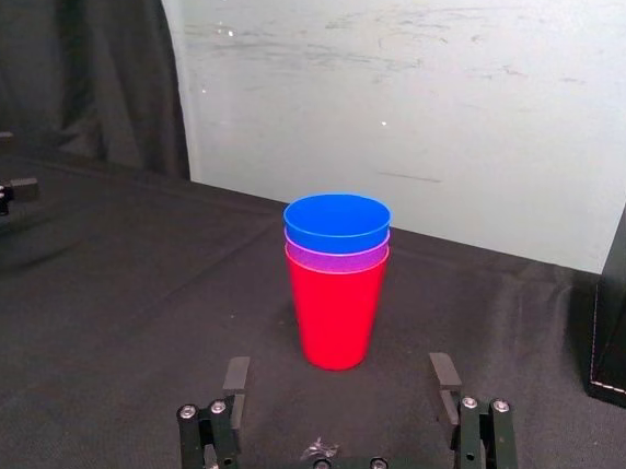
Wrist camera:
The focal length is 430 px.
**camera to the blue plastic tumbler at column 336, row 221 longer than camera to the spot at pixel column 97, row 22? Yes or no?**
No

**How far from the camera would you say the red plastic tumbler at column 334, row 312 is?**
Looks like 0.251 meters.

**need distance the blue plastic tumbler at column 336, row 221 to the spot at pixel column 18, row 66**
My estimate is 0.743 meters.

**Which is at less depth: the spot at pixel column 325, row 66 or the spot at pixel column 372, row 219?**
Going with the spot at pixel column 372, row 219.

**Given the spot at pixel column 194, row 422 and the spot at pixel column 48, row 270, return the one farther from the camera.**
The spot at pixel column 48, row 270 is the more distant one.

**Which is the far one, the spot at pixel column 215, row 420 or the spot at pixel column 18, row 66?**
It's the spot at pixel column 18, row 66.

